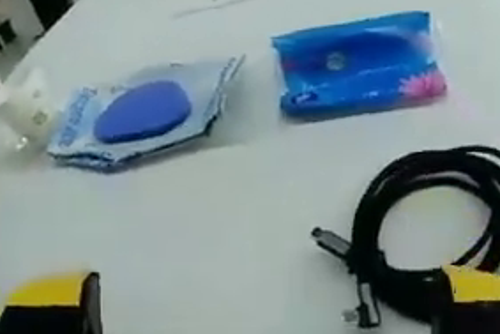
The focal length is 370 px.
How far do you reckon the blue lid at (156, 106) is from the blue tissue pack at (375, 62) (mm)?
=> It comes to 204 mm.
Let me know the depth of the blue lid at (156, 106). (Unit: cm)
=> 34.7 cm.
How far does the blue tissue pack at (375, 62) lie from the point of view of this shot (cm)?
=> Its depth is about 27.8 cm.
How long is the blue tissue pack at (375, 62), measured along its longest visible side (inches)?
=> 4.9 in end to end.
